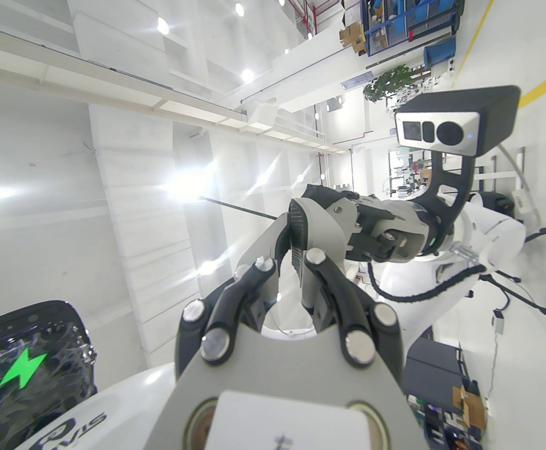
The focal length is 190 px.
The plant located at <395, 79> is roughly 0.53 m across.
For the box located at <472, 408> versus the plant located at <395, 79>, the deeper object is the plant.
